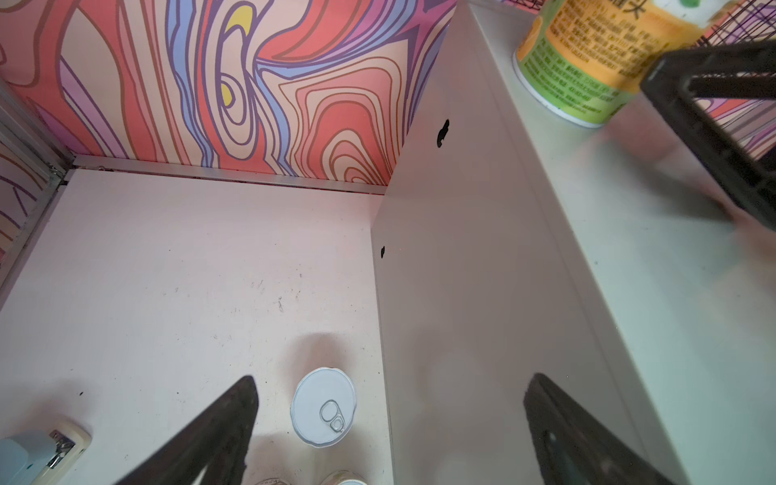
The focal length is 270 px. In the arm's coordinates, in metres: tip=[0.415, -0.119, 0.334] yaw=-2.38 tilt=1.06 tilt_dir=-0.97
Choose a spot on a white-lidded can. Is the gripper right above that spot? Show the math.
White-lidded can: at (324, 396)
Where the gripper would land: (323, 416)
Gap right in the picture: about -0.001 m
Gap up in the picture: about 0.018 m
Picture right, in the arm's axes = (cos(yaw), sin(yaw)) = (cos(-2.38), sin(-2.38)) = (-0.724, -0.690)
Picture up, in the arm's axes = (-sin(yaw), cos(yaw)) = (0.690, -0.724)
Move = gap right * picture right + gap up * picture up = -0.001 * (-0.724, -0.690) + 0.018 * (0.690, -0.724) = (0.013, -0.012) m
New position = tip + move = (0.415, -0.119) + (0.013, -0.012) = (0.428, -0.131) m
Length of the move = sqrt(0.013^2 + (-0.012)^2) = 0.018 m
Lined up (within 0.02 m)? 0.018 < 0.02, so yes
